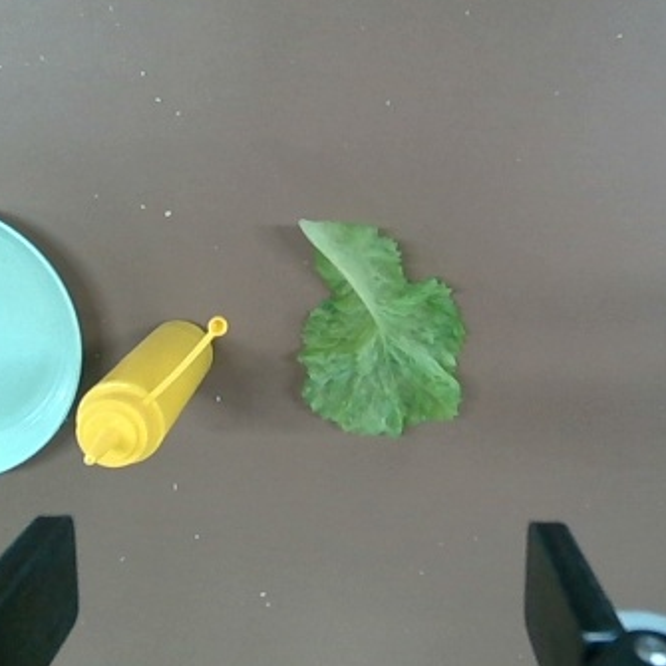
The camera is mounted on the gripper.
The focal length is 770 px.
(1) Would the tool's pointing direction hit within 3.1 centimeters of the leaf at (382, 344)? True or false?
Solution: false
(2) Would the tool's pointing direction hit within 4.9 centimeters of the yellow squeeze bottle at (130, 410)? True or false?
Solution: false
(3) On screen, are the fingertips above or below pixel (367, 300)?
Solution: below
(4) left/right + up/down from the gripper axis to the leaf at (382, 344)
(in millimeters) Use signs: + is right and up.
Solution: (30, -41)
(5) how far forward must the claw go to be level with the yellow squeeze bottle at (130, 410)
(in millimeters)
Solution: 230
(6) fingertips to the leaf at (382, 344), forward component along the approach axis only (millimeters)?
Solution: 365
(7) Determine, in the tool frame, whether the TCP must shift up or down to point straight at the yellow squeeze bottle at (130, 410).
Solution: down
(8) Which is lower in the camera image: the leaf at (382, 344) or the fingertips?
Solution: the fingertips
